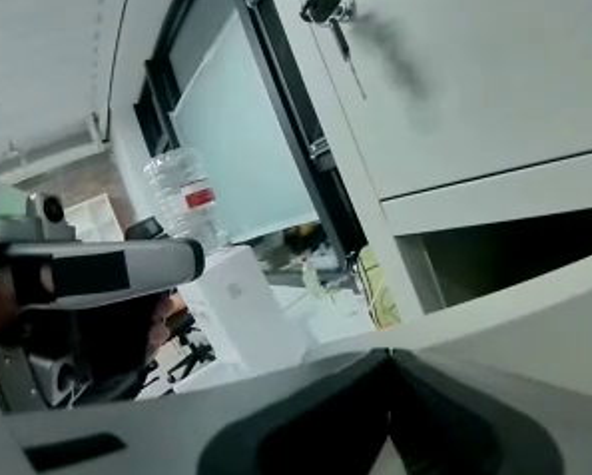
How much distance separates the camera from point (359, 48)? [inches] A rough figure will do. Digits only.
7

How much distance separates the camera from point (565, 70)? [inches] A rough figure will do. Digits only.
4

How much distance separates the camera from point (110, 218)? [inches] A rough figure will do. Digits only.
155

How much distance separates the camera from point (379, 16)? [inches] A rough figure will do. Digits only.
6

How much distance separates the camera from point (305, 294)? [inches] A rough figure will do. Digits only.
68

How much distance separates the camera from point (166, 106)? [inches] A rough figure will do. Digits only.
102

